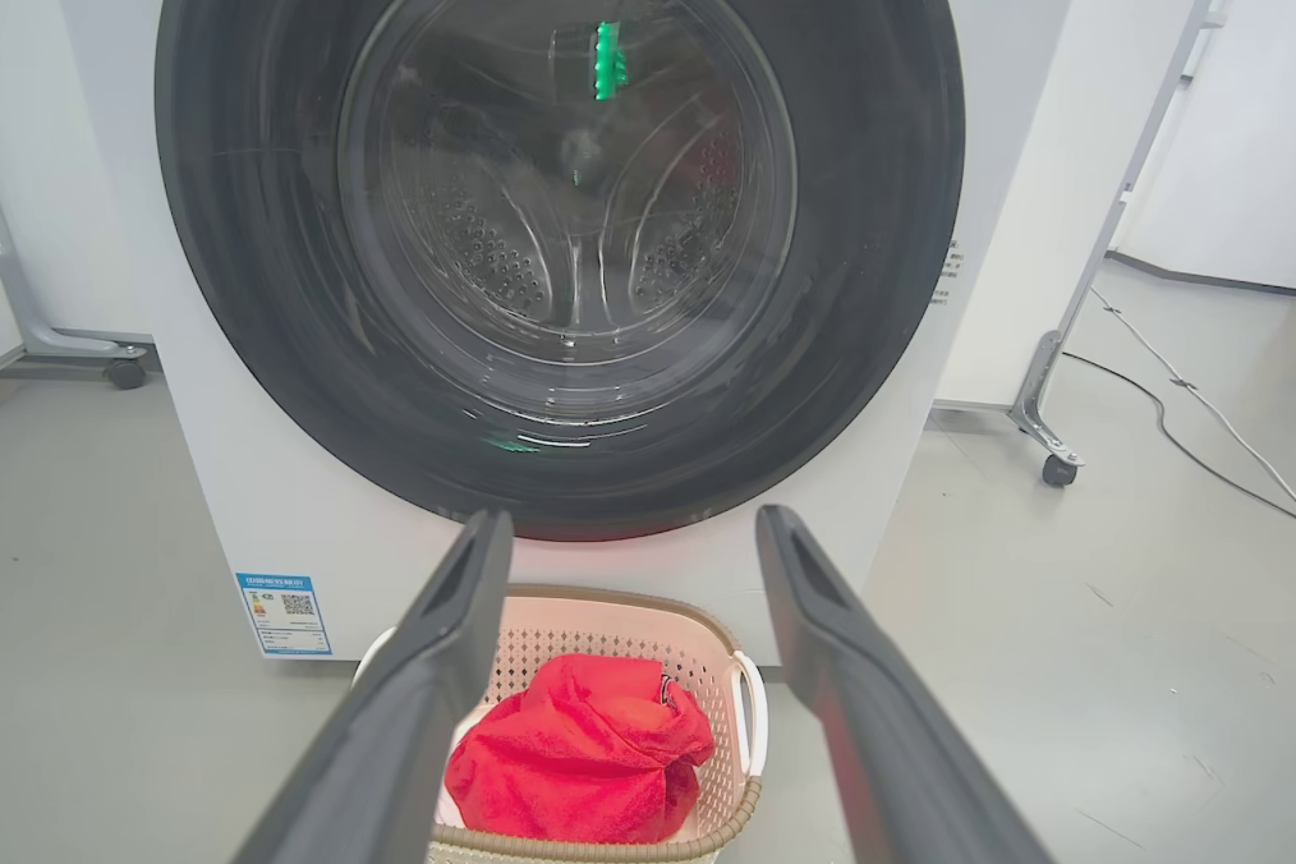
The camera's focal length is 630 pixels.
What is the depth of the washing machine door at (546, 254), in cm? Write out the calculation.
Physical span: about 40.7 cm
Edge pixels: (187, 254), (941, 254)
Span in pixels = 941 - 187 = 754 px
Distance from the camera = focal length * physical span / span in pixels = 630 * 40.7 / 754 = 34.0 cm
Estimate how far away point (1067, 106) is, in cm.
79.2
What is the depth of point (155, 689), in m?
0.543
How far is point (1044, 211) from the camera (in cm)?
86.6
